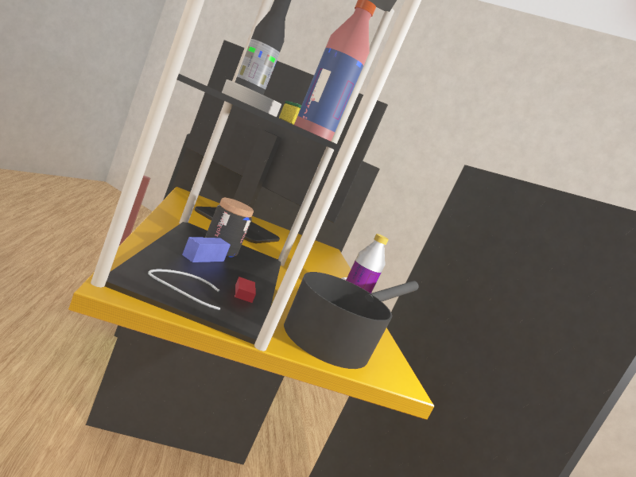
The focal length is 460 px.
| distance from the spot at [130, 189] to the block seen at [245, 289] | 28 centimetres. |
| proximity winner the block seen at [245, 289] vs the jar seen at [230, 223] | The block. |
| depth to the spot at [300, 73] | 122 centimetres. |
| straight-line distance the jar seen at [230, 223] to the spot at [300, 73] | 50 centimetres. |
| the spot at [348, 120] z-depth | 117 centimetres. |
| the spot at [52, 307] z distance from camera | 223 centimetres. |
